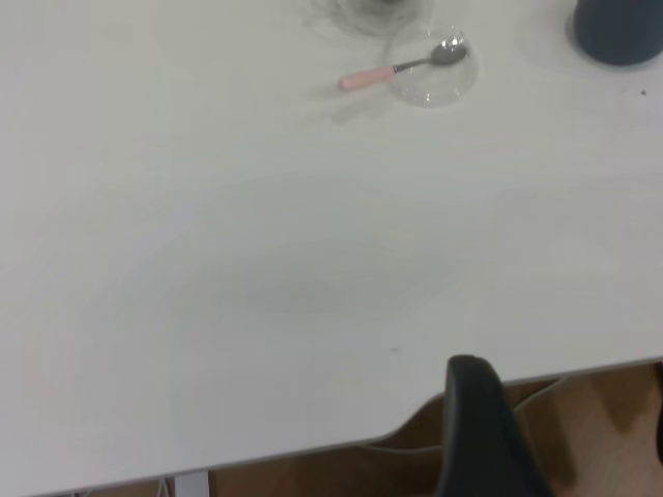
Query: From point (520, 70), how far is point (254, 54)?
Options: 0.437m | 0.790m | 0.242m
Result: 0.242m
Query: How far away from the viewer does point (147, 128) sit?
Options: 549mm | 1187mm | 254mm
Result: 549mm
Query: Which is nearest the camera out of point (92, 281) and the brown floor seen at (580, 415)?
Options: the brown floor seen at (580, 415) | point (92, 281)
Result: point (92, 281)
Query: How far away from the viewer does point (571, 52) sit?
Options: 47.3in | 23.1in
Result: 23.1in
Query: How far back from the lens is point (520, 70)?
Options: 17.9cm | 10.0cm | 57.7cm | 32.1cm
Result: 57.7cm
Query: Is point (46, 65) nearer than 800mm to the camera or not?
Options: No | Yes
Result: Yes
